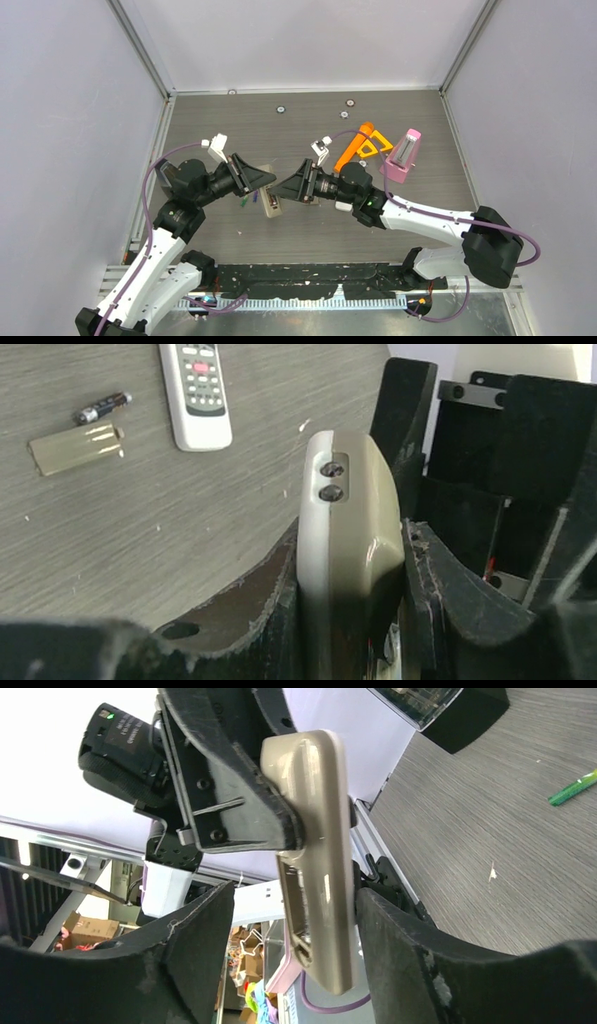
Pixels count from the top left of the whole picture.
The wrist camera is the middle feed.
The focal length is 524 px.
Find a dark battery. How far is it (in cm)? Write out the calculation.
Position in the image: (101, 406)
Edges: (75, 422), (129, 393)
Apparent span = sqrt((129 - 75)^2 + (422 - 393)^2) = 61 px
Physical span ≈ 4.2 cm
Depth = focal length * physical span / apparent span = 524 * 4.2 / 61 = 36.1 cm
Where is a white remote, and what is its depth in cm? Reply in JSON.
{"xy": [191, 368], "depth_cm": 43.2}
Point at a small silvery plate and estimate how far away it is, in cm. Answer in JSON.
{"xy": [77, 449], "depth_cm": 34.9}
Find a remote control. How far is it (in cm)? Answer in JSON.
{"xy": [343, 519], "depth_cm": 10.4}
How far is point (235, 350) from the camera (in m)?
0.509
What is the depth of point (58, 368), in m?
0.350
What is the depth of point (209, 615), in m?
0.079
